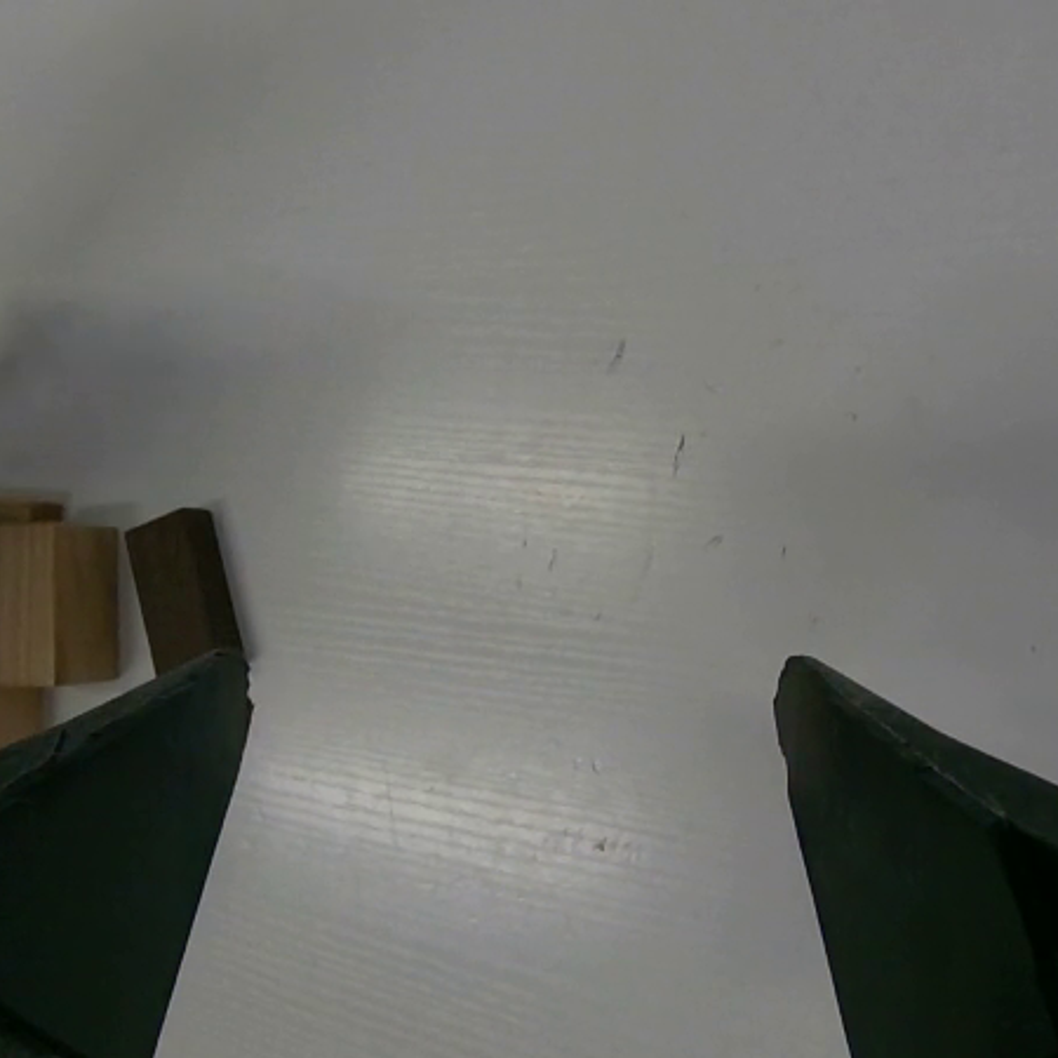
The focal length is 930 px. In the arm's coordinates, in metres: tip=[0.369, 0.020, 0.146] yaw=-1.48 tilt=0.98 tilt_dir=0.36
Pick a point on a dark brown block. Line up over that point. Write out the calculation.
Dark brown block: pixel (186, 588)
Going straight down, the gripper lands at: (698, 645)
Gap right in the picture ≈ -0.177 m
Gap up in the picture ≈ 0.017 m
Picture right, in the arm's axes = (cos(yaw), sin(yaw)) = (cos(-1.48), sin(-1.48)) = (0.091, -0.996)
Picture up, in the arm's axes = (-sin(yaw), cos(yaw)) = (0.996, 0.091)
Move = gap right * picture right + gap up * picture up = -0.177 * (0.091, -0.996) + 0.017 * (0.996, 0.091) = (0.001, 0.178) m
New position = tip + move = (0.369, 0.020) + (0.001, 0.178) = (0.370, 0.198) m
Distance to move = sqrt(0.001^2 + 0.178^2) = 0.178 m
Already lined up (within 0.02 m)? 0.178 >= 0.02, so no
